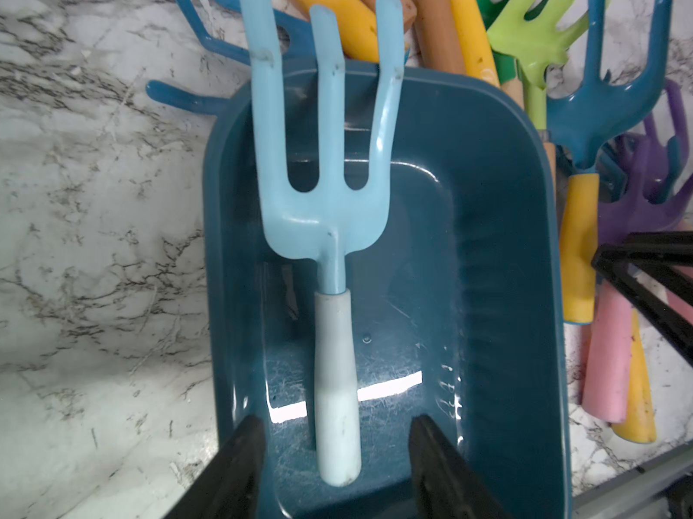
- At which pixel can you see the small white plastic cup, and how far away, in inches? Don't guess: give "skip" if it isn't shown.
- skip
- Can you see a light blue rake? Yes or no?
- Yes
